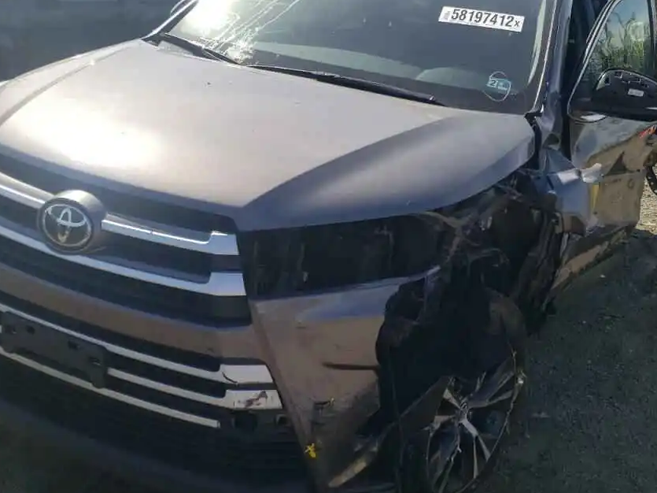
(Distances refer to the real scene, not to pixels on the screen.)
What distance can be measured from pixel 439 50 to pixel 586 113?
0.65 m

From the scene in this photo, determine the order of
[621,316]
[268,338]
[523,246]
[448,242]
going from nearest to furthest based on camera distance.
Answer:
[268,338], [448,242], [523,246], [621,316]

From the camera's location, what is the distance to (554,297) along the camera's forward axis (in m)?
3.71

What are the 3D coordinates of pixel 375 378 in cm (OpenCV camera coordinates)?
(13, 36, 239)

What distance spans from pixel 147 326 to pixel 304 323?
40 cm

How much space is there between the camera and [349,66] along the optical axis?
343cm

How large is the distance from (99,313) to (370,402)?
770 millimetres

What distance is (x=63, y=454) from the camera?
8.05 ft

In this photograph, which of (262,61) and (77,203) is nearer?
(77,203)

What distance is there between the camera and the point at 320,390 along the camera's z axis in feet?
7.44

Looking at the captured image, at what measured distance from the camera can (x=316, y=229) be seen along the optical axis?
2.31m

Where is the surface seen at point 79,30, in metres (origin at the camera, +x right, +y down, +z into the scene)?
(-1.99, -1.72, 6.85)

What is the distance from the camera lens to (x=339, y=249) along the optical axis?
7.74 ft

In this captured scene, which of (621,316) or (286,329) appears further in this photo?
(621,316)

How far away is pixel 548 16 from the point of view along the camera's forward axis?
3631 millimetres

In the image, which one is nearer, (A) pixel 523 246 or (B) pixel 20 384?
(B) pixel 20 384

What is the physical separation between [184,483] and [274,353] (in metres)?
0.44

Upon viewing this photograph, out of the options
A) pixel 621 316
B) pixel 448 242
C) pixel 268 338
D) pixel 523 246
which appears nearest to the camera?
pixel 268 338

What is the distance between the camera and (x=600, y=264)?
4462 millimetres

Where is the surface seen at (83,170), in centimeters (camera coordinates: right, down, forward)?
(-67, -21, 235)

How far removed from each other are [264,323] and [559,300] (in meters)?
2.17

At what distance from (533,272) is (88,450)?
1.75 metres

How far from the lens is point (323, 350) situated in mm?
2257
